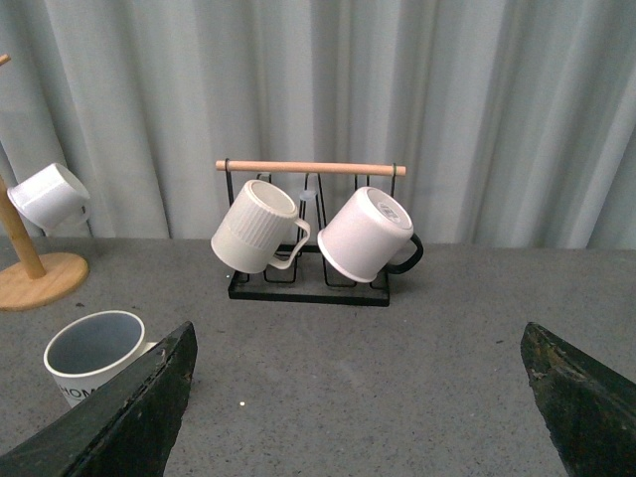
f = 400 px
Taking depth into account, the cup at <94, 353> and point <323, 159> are forty-two centimetres apart.
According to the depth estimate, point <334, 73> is fifty-nine centimetres from the camera.
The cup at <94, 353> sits thirty-eight centimetres from the camera.
